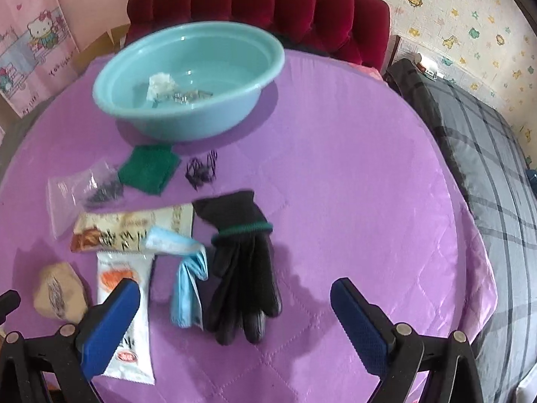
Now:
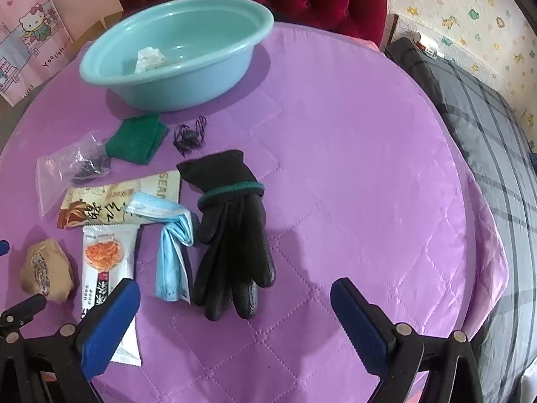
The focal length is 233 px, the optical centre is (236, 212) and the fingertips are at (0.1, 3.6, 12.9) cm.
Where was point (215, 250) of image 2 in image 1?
[228, 283]
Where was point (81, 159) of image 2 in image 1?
[94, 186]
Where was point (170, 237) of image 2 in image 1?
[187, 271]
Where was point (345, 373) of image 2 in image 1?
[341, 390]
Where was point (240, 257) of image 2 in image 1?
[250, 290]
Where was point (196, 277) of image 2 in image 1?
[209, 307]
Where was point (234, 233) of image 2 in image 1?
[245, 268]
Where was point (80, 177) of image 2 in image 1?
[93, 202]
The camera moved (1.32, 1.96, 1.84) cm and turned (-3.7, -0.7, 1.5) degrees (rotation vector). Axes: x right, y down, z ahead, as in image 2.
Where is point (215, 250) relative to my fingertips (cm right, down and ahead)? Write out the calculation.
Same point in image 1: (228, 283)
Lens distortion: small
Without the rotation = (228, 283) rotated by (3.7, 0.7, -1.5) degrees = (233, 267)
Parallax in x = 233 − 215 = 18 px
Pixels from centre = 233 − 236 = -3 px
Depth = (focal length × move right − pixels from centre × move ahead) ÷ parallax = (233 × 1.32 − (-3) × 1.84) ÷ 18 = (307.56 − (-5.52)) ÷ 18 = 313.08 ÷ 18 = 17.4 cm
Right of the camera = (x − centre x) × depth ÷ focal length = (215 − 236) × 17.4 ÷ 233 = -1.6 cm
Down from the camera = (y − centre y) × depth ÷ focal length = (250 − 212) × 17.4 ÷ 233 = 2.8 cm
From the fingertips = (right, down, depth) − fingertips = (-1.6, 2.8, 17.4) − (0.1, 3.6, 12.9) = (-1.7, -0.8, 4.5) cm
Is that point where the fingertips would close? no
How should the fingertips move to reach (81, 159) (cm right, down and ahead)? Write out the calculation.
Same point in image 1: (94, 186)
Lens distortion: too large to triangulate
Depth by eye ≈ 22.6 cm
Right of the camera ≈ -18.4 cm
Down from the camera ≈ -6.2 cm
From the fingertips = (right, down, depth) − fingertips = (-18.4, -6.2, 22.6) − (0.1, 3.6, 12.9) = (-18.5, -9.8, 9.7) cm
Is that point where the fingertips would close? no
